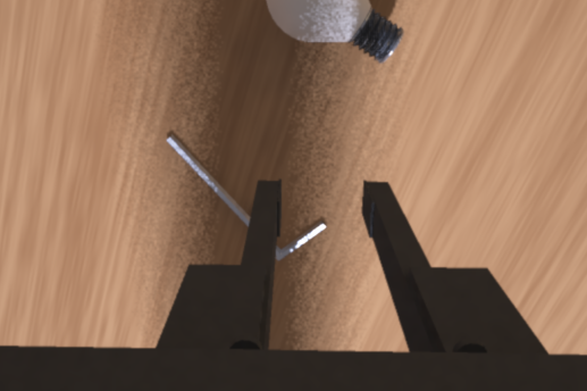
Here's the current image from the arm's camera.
Determine if the end effector, advanced 40 mm along its pointing direction, would still be short of the point at (514, 198). Reply YES or NO.
YES

Sighting down the gripper, is the bulb within 40 mm of that line? Reply YES or NO.
NO

For the tool to point directly at the point at (514, 198), does it move up or down in the camera picture?
Down

Figure out the distance from the fingertips to the hex key. I need it in millimeters. Roughly is fine.
About 86 mm

Which side of the fingers is the point at (125, 106) on, and how far over, in millimeters? Roughly is fine.
90 mm left

Gripper needs to face the point at (28, 332). What's the shift across and up/down, in millimeters? Roughly is fine.
161 mm left and 116 mm down

